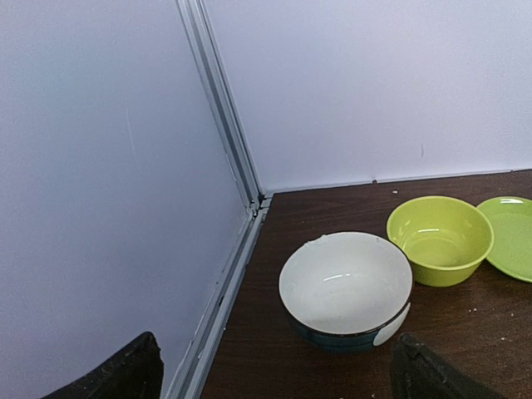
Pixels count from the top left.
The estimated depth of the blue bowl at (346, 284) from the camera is 10.2 in.
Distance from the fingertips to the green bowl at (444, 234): 10.8 in.
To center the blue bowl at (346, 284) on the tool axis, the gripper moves 2.7 in right and 3.5 in down.
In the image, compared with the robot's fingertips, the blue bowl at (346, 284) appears higher.
